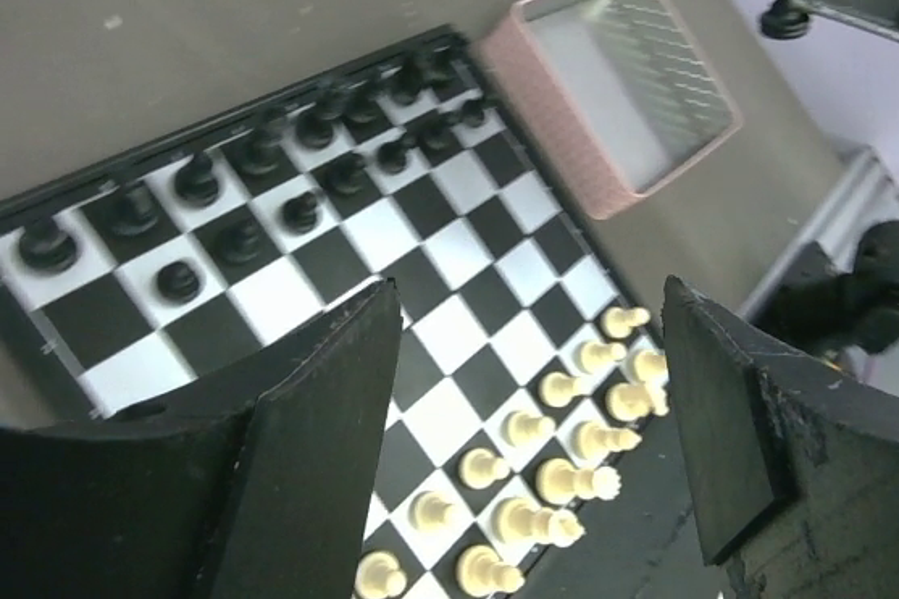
From the camera's view, if the gripper moved a little leftward, would the space between it and the black pawn seen at 178,278 get smaller or larger? Answer: smaller
Would tapping the black pawn seen at 178,278 from the left move it closer to the middle of the image? Answer: yes
